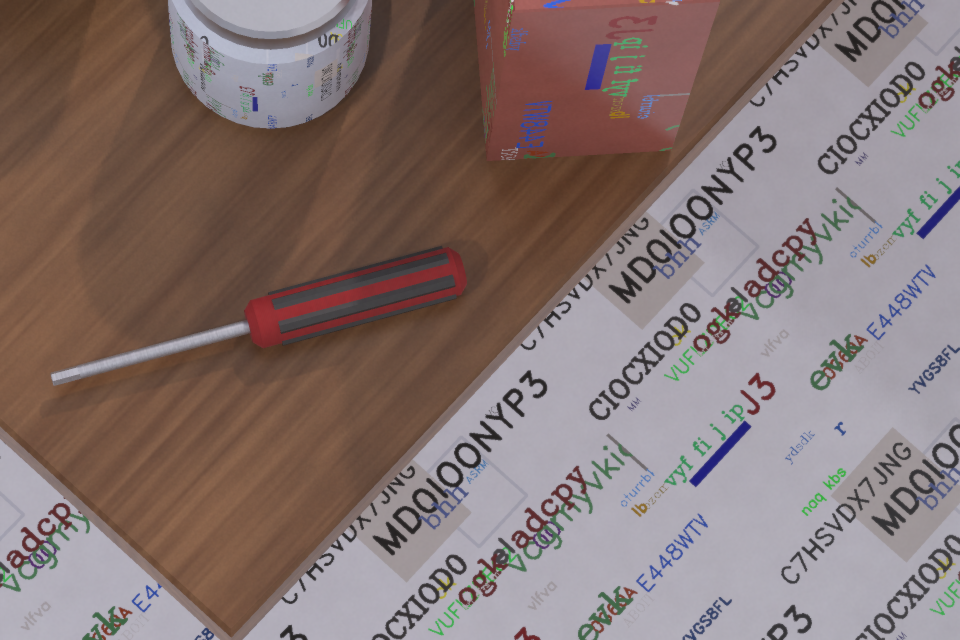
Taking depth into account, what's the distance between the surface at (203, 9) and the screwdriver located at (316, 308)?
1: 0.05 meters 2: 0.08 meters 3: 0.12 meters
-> 3
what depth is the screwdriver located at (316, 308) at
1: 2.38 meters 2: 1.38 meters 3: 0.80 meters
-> 2
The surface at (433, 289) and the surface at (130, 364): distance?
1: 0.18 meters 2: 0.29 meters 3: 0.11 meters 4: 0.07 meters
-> 3
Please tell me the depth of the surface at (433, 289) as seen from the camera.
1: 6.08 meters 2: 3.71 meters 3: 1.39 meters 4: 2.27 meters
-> 3
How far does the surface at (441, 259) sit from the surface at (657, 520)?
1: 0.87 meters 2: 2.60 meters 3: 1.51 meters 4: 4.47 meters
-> 1
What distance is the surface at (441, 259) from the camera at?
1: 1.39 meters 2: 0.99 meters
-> 1
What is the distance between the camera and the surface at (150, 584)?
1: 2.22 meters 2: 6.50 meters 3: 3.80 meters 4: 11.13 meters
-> 1
